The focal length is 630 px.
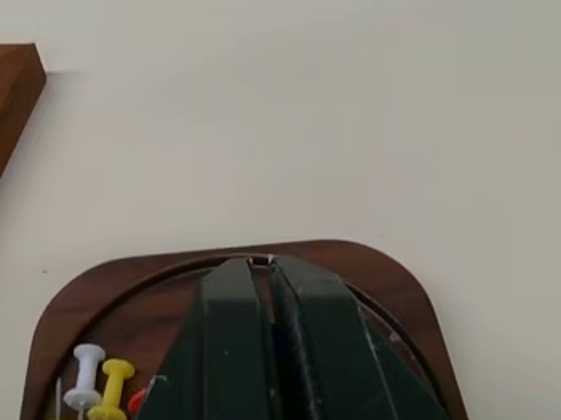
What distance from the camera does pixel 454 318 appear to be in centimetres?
16.1

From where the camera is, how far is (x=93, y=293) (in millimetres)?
150

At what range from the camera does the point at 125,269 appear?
0.509 ft

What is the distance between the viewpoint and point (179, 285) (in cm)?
15.2

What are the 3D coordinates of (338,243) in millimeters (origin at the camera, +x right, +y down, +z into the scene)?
(14, 8, 161)

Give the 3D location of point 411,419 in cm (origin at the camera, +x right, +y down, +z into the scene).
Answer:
(1.3, 2.1, 6.5)

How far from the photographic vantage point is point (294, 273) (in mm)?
86

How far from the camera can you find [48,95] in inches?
8.64

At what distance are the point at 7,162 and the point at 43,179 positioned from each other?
0.041 feet

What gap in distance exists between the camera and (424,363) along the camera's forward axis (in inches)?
5.58

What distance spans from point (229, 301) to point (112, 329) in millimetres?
76

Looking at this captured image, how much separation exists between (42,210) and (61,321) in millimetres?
53

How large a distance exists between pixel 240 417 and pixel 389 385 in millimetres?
16

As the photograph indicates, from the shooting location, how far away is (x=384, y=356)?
7.1 centimetres

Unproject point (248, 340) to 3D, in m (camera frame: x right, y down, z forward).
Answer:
(-0.004, 0.015, 0.071)

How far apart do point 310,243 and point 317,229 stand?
0.059 ft

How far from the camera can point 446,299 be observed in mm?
164
